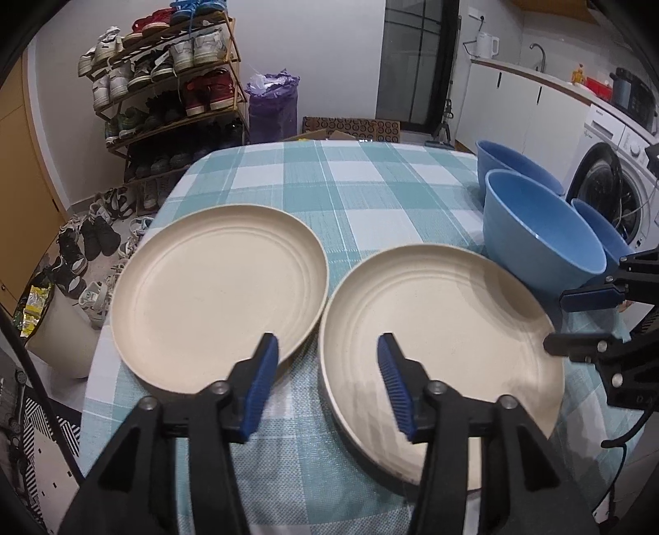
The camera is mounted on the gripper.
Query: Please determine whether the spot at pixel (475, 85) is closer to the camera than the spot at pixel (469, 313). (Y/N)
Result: N
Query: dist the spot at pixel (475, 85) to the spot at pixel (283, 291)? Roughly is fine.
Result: 215 cm
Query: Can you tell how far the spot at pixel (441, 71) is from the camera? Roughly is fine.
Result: 133 cm
